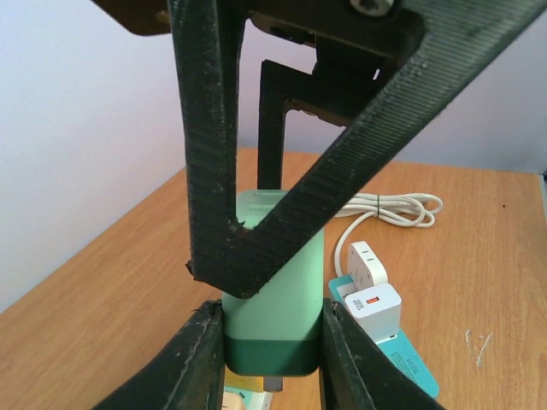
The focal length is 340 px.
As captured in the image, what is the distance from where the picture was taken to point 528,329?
0.353m

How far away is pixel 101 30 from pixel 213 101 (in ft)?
2.129

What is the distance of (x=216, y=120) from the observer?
6.7 centimetres

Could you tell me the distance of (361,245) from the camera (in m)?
0.374

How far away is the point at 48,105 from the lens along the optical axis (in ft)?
1.716

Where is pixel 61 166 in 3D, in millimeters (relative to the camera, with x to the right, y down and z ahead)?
(-352, -60, 557)

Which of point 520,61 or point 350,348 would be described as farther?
point 520,61

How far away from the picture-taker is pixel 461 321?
0.373 metres

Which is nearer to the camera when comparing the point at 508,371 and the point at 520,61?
the point at 508,371

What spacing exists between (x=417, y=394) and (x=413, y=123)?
0.047 meters

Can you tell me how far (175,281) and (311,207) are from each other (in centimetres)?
47.2

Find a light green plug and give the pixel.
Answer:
[273,282]

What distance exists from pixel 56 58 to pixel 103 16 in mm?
121

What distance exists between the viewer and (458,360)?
1.113 feet

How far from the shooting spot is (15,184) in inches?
19.76

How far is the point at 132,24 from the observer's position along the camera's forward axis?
0.126m

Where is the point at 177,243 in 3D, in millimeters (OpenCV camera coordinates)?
(-160, 71, 573)

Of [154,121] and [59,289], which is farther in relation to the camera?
[154,121]
